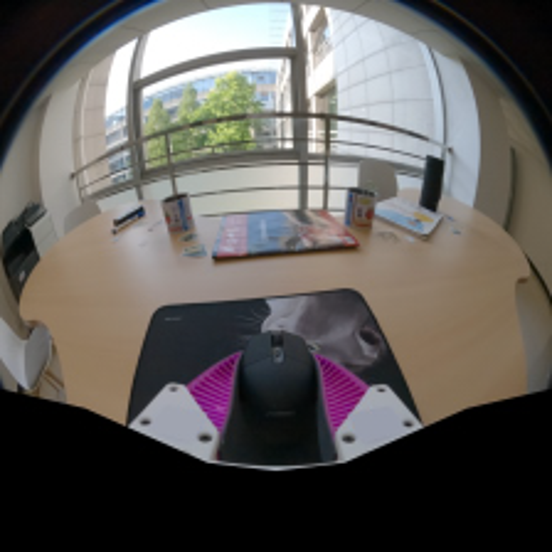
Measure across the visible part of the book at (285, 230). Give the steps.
Physical size: about 27.4 cm
Edge pixels: (218, 236), (344, 226)
Size in the image = sqrt((344 - 218)^2 + (236 - 226)^2) = 126 px
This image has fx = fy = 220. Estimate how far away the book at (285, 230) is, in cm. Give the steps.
Distance from the camera = focal length * physical size / size in the image = 220 * 27.4 / 126 = 47.8 cm
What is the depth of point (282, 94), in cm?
125.9
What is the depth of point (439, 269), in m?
0.335
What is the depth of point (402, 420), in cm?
6.4
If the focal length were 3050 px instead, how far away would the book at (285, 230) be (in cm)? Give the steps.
Distance from the camera = focal length * physical size / size in the image = 3050 * 27.4 / 126 = 663.3 cm
